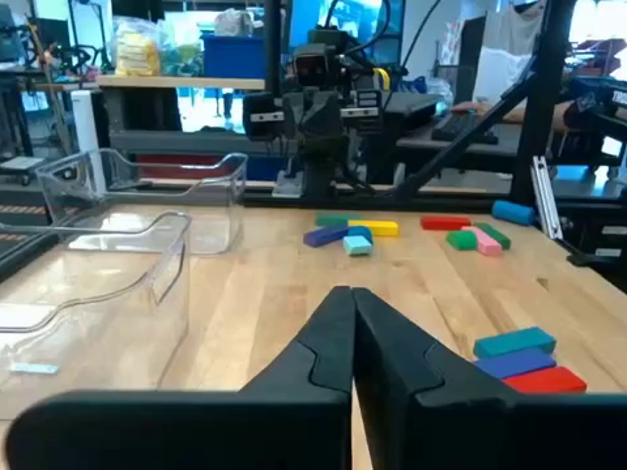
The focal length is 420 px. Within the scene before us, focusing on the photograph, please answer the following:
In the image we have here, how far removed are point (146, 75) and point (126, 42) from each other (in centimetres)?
18.2

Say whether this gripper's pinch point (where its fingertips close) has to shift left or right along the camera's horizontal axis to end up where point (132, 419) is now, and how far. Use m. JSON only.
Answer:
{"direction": "left", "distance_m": 0.025}

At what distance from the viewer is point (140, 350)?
368mm

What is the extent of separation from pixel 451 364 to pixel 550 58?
0.741m

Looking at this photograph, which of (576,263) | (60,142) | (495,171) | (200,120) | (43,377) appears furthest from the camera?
(60,142)

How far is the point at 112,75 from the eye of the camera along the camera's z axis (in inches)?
88.51

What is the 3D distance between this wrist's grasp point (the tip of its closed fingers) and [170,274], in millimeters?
255

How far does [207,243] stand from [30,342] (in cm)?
25.6

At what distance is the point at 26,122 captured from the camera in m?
4.013

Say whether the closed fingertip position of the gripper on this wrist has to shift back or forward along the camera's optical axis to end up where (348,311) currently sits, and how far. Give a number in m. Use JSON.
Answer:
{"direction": "back", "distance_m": 0.020}

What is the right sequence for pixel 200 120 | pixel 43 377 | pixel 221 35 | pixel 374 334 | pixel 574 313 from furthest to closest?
pixel 200 120 > pixel 221 35 > pixel 574 313 > pixel 43 377 > pixel 374 334

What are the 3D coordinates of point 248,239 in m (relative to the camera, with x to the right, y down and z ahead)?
(-0.093, 0.007, 0.611)

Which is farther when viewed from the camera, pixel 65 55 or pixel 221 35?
pixel 65 55

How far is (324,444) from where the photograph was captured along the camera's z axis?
3.6 cm

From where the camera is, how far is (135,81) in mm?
2181

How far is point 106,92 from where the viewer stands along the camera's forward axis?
2.290 meters

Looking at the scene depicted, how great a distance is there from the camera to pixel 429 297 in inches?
18.53

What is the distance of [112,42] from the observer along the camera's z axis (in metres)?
2.214

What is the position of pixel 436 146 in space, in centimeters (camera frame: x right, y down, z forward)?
(29.5, -21.0, 101.3)

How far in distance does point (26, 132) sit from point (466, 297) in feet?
15.498

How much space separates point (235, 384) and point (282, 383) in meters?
0.294

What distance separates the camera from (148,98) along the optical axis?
2.427m

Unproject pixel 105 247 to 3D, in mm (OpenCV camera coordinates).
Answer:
(-280, 17, 565)

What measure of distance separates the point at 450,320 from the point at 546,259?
0.239 m

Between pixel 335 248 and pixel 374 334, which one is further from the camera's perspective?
pixel 335 248

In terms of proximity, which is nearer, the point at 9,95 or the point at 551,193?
the point at 551,193

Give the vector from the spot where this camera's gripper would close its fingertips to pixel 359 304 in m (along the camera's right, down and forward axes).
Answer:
(0.001, -0.005, -0.015)
